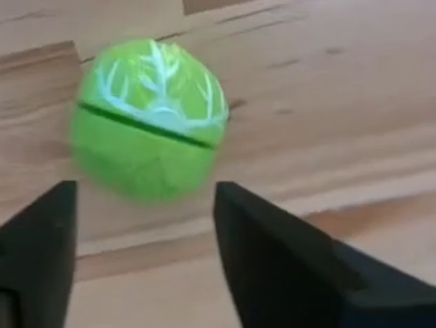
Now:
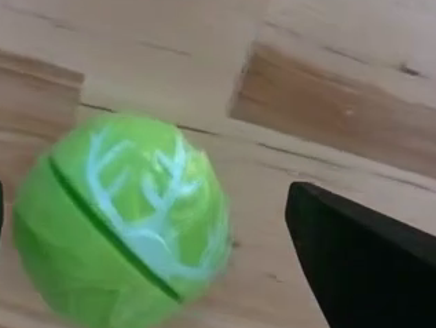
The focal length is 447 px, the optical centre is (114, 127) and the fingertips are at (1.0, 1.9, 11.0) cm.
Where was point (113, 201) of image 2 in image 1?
[128, 101]
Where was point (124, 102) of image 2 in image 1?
[109, 44]
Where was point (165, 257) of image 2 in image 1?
[179, 119]
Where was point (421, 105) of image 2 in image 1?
out of view
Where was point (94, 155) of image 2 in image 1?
[102, 81]
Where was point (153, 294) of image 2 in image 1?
[186, 149]
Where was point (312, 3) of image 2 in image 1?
out of view
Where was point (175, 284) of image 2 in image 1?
[196, 134]
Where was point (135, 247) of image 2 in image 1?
[156, 122]
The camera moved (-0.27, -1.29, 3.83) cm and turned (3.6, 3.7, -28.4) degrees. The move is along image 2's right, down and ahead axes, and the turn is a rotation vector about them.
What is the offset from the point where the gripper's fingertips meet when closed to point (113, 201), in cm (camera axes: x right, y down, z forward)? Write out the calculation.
Same point in image 1: (128, 101)
Lens distortion: small
Corrected for the turn = (128, 101) rotated by (-3.6, -3.7, 28.4) degrees = (104, 131)
Shift in y = 131 - 201 = -70 px
Pixels from centre = 131 - 127 = 4 px
Depth = (focal length × move down - pixels from centre × move ahead) / shift = (447 × (-1.29) - 4 × 3.83) / (-70) = (-576.63 - 15.32) / (-70) = -591.95 / (-70) = 8.5 cm
Right of the camera = (x - centre x) × depth / focal length = (113 - 114) × 8.5 / 447 = 0.0 cm
Down from the camera = (y - centre y) × depth / focal length = (201 - 127) × 8.5 / 447 = 1.4 cm
Offset = (right, down, depth) - fingertips = (0.0, 1.4, 8.5) - (1.0, 1.9, 11.0) = (-1.0, -0.5, -2.5) cm
If I closed now, would that point be between the fingertips? maybe
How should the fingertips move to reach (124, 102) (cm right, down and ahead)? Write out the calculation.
Same point in image 1: (109, 44)
Lens distortion: small
Corrected for the turn = (109, 44) rotated by (-3.6, -3.7, 28.4) degrees = (114, 72)
Shift in y = 72 - 102 = -30 px
Pixels from centre = 72 - 127 = -55 px
Depth = (focal length × move down - pixels from centre × move ahead) / shift = (447 × (-1.29) - (-55) × 3.83) / (-30) = (-576.63 - (-210.65)) / (-30) = -365.98 / (-30) = 12.2 cm
Right of the camera = (x - centre x) × depth / focal length = (124 - 114) × 12.2 / 447 = 0.3 cm
Down from the camera = (y - centre y) × depth / focal length = (102 - 127) × 12.2 / 447 = -0.7 cm
Offset = (right, down, depth) - fingertips = (0.3, -0.7, 12.2) - (1.0, 1.9, 11.0) = (-0.7, -2.6, 1.2) cm
If I closed now, would that point be between the fingertips? no
